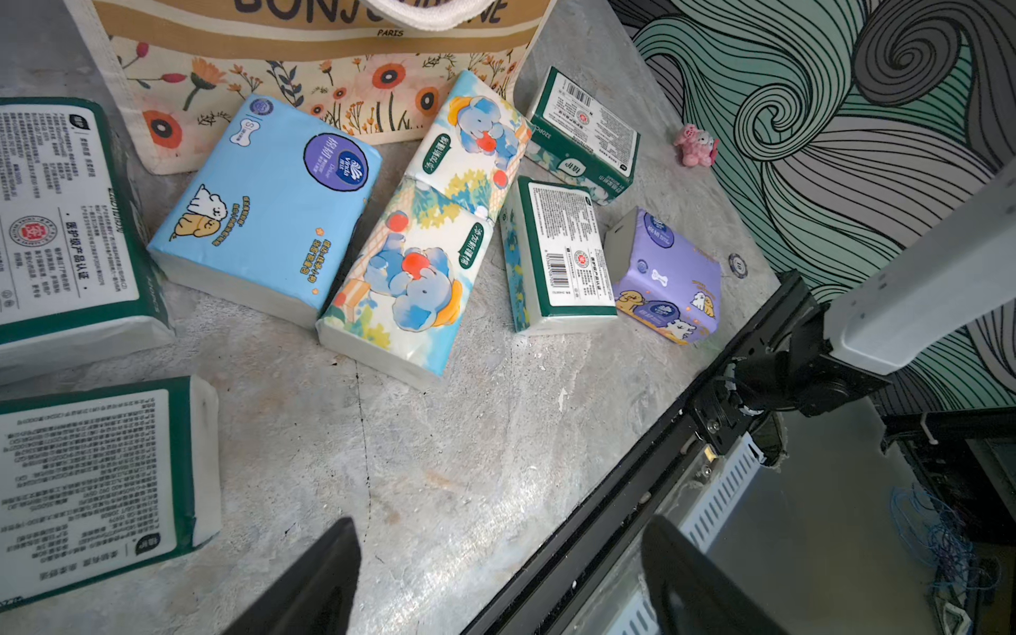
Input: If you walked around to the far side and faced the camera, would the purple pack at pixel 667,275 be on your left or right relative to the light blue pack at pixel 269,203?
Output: left
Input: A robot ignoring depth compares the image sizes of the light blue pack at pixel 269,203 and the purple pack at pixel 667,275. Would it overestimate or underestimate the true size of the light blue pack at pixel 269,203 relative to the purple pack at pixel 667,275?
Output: overestimate
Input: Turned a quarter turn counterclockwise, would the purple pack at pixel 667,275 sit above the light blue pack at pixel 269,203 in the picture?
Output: yes
